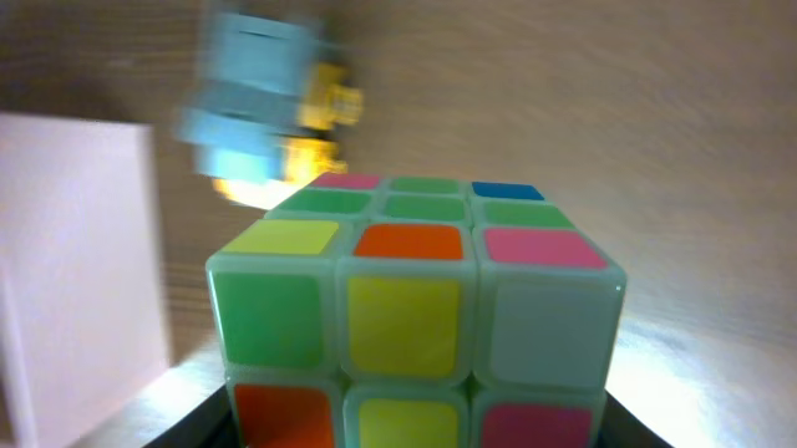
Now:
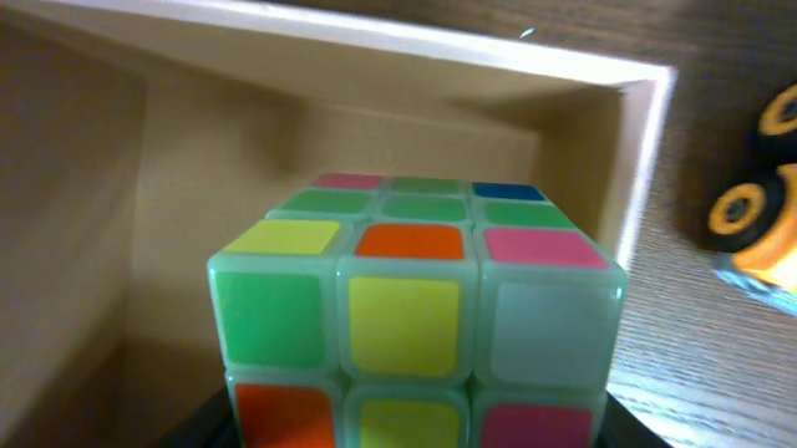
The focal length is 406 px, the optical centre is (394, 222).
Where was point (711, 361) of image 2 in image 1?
hidden
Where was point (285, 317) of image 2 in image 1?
moved
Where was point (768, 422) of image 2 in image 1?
hidden
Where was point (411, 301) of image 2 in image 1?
moved
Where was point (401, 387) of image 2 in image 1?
on the gripper
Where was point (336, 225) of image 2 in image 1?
moved
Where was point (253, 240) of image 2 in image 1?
on the gripper
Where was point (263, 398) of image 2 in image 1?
on the gripper
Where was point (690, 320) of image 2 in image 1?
hidden
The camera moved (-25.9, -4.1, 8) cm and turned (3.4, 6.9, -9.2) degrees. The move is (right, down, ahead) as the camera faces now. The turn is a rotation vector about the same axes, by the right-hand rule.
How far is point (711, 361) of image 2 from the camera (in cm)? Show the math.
In image 1: hidden, so can't triangulate
Depth by eye: about 18.4 cm
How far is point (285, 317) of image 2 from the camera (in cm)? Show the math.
In image 1: it moved, so can't triangulate
Depth by eye: about 5.7 cm
